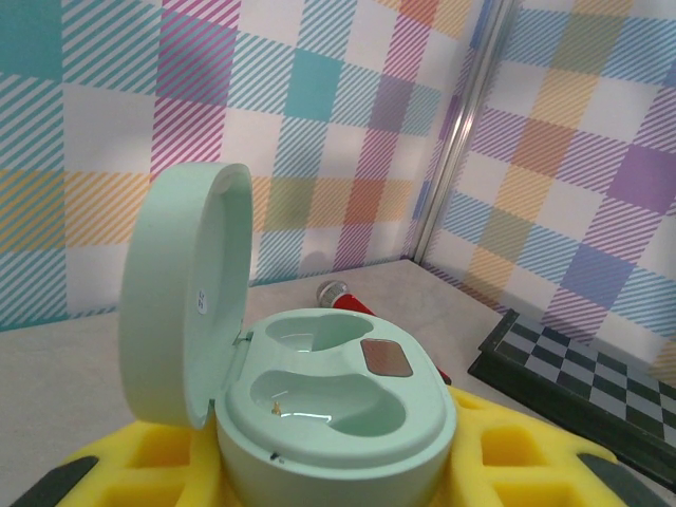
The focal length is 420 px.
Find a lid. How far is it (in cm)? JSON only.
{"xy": [188, 256], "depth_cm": 5.2}
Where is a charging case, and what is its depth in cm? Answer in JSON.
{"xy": [332, 407], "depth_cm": 6.9}
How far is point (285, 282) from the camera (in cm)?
67.6
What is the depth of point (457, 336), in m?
0.65
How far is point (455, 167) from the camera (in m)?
0.87
